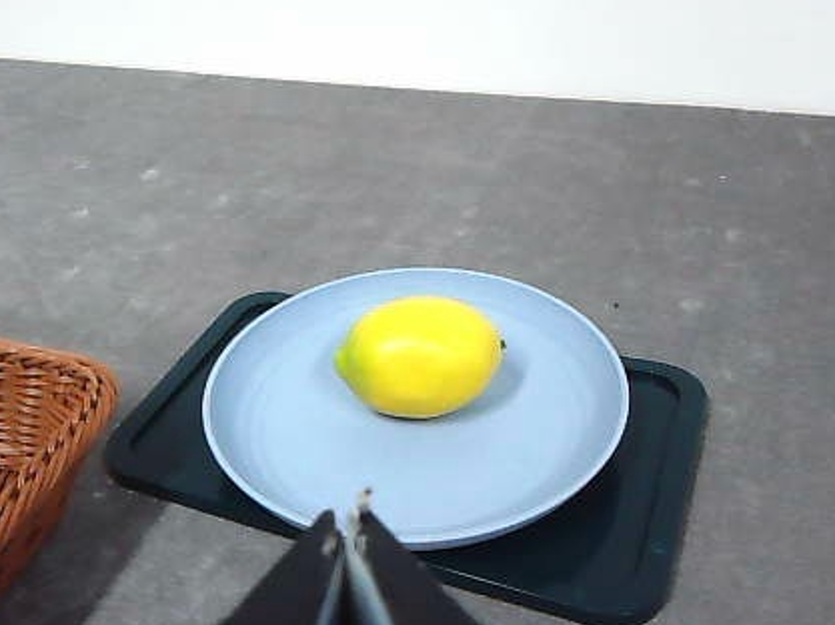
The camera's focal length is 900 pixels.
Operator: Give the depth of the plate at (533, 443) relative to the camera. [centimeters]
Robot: 41.6 cm
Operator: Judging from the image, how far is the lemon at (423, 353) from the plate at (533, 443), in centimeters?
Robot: 6.7 cm
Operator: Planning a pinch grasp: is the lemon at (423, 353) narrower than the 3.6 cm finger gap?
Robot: nope
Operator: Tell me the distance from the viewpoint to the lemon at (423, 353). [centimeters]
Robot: 40.5 cm
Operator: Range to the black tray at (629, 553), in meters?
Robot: 0.367 m
